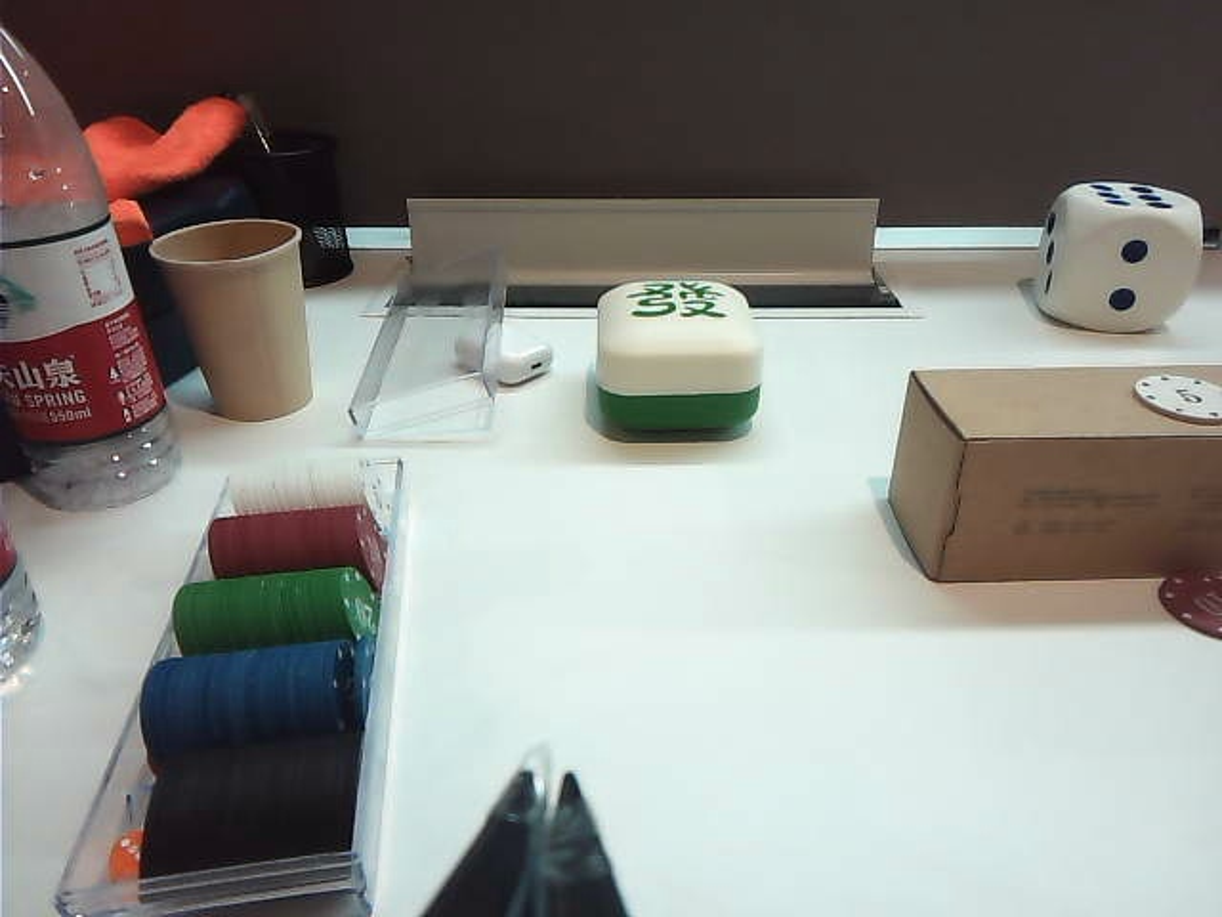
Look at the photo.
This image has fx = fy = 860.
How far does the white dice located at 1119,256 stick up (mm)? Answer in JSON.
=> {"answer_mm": 81}
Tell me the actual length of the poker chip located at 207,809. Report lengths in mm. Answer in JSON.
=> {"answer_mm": 52}
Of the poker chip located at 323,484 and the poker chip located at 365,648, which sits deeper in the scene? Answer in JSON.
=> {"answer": "poker chip located at 323,484"}
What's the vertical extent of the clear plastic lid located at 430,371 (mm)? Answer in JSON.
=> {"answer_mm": 23}
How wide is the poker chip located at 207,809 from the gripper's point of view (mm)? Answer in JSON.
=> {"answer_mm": 32}
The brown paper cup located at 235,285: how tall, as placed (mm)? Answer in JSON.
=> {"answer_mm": 93}
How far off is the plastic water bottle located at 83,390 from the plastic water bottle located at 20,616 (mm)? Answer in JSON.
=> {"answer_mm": 109}
